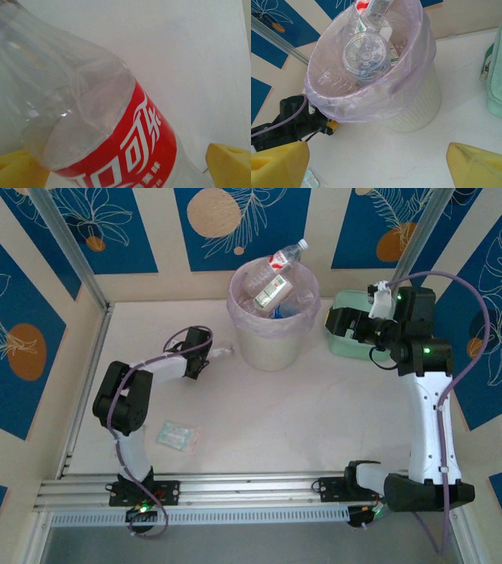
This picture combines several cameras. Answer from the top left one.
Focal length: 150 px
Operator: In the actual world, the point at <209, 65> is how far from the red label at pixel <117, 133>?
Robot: ~0.189 metres
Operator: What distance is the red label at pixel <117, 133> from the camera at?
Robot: ~0.061 metres
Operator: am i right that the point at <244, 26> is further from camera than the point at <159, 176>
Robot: yes
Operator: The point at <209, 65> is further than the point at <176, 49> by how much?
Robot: ~0.038 metres
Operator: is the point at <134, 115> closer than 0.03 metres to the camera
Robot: no
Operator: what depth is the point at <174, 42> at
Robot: ~0.162 metres
